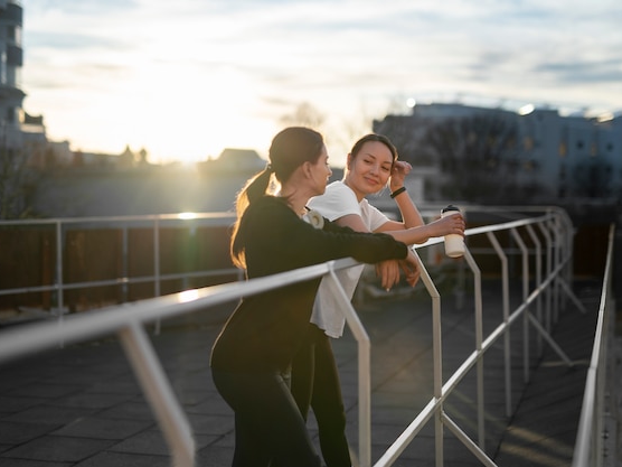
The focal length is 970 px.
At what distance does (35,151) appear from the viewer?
46.8 meters

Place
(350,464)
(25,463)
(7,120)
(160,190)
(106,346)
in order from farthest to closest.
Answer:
(7,120)
(160,190)
(106,346)
(25,463)
(350,464)

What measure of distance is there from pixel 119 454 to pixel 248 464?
2749 millimetres

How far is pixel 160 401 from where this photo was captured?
1569 millimetres

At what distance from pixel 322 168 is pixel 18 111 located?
7144cm

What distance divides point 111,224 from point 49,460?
38213mm

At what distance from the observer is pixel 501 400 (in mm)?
7419

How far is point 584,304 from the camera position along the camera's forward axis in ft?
46.3

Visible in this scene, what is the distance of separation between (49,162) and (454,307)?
135ft

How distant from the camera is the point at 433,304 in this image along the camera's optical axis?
14.1 ft

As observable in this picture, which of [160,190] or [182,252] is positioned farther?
[160,190]

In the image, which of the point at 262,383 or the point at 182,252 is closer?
the point at 262,383

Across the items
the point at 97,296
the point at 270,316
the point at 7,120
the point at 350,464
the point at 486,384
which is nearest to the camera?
the point at 270,316

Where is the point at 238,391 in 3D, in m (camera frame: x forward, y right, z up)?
(2.73, -0.20, -0.45)

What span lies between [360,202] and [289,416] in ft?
4.81

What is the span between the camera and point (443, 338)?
5.24m

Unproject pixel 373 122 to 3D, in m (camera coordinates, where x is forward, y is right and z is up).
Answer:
(64.56, 4.14, 7.38)

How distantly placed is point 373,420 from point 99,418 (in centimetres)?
179

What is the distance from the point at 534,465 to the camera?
5624 mm

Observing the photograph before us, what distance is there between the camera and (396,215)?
18.6m

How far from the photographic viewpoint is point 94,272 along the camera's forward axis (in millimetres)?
11746

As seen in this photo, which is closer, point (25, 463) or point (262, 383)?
point (262, 383)

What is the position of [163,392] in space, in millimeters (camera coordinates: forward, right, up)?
(1568, -239, -258)
